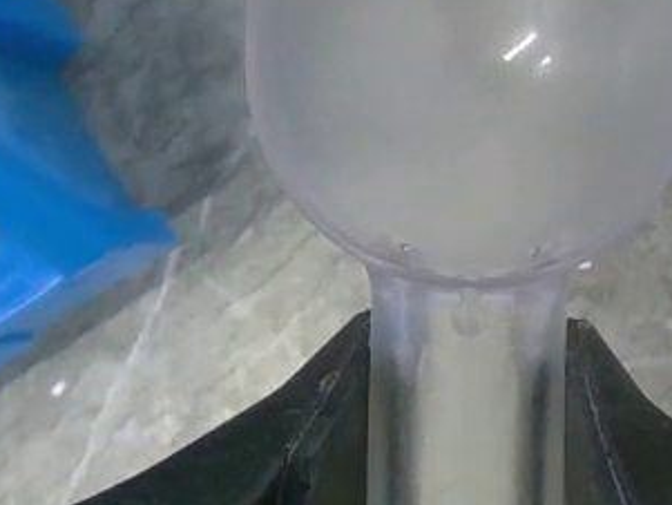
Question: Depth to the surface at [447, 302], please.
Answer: 5.0 in

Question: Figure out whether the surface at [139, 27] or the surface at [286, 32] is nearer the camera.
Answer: the surface at [286, 32]

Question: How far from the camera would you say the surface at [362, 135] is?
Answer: 4.9 in

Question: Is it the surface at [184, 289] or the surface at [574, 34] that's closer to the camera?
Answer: the surface at [574, 34]

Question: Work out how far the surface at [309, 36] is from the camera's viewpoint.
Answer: 5.0 in

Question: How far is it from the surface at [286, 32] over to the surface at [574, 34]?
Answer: 1.5 in

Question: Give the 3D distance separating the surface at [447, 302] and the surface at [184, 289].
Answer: 5.3 in

